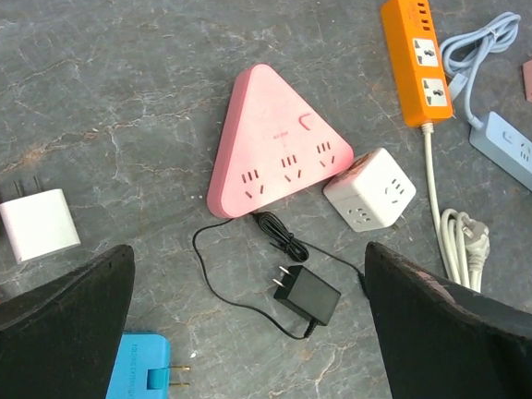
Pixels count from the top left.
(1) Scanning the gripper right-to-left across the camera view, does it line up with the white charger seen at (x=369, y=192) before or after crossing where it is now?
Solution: Before
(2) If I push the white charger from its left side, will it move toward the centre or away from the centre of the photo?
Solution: Away from the centre
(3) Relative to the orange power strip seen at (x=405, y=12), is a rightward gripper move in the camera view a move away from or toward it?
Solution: Toward
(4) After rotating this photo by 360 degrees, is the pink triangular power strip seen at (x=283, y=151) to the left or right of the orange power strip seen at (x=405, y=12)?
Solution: Left
